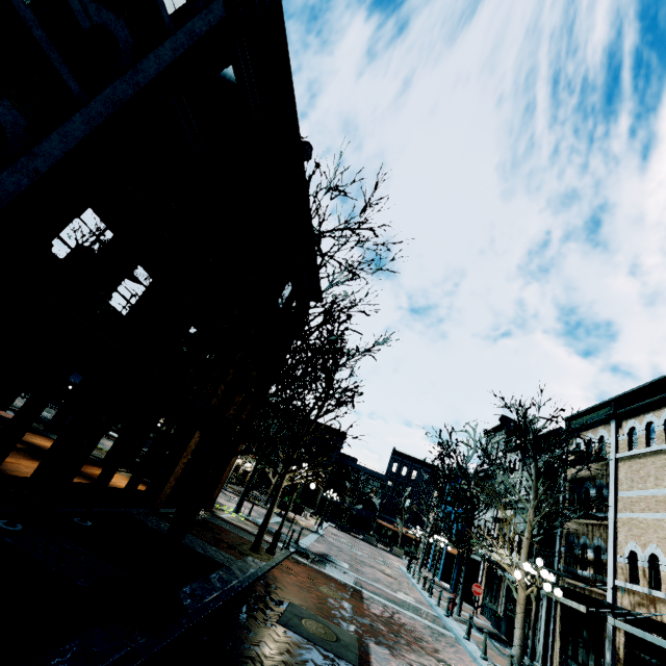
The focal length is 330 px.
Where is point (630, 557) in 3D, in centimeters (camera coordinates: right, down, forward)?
(1149, 868, 1288)

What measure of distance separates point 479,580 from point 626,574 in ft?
46.8

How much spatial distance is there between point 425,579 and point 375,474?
30307 millimetres

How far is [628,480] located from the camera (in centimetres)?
1412

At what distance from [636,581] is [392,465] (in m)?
43.3

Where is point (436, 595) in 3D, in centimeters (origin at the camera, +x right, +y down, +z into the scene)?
(698, 1772, 2245)

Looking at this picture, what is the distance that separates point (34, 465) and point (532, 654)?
17.0 metres

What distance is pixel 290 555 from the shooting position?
15773 millimetres

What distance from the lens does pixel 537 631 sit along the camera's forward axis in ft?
54.3

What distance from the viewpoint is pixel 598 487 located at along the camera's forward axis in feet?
51.5

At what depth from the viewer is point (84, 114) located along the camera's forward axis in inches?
213

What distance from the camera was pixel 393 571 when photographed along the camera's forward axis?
26.0 metres

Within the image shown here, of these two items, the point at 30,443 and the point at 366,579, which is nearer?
the point at 30,443

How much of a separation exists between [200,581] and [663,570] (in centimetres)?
1497

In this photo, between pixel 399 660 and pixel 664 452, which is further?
pixel 664 452

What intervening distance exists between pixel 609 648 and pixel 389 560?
947 inches

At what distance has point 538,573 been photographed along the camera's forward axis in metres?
11.1

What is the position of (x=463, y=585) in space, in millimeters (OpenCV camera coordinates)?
(7347, 14197, 18734)

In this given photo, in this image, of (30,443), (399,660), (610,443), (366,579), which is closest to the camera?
(399,660)

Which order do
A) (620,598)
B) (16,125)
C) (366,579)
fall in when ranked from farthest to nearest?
(366,579)
(620,598)
(16,125)

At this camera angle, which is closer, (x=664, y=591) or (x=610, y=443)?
(x=664, y=591)

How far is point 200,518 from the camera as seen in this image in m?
14.4

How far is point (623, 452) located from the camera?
14.9 meters
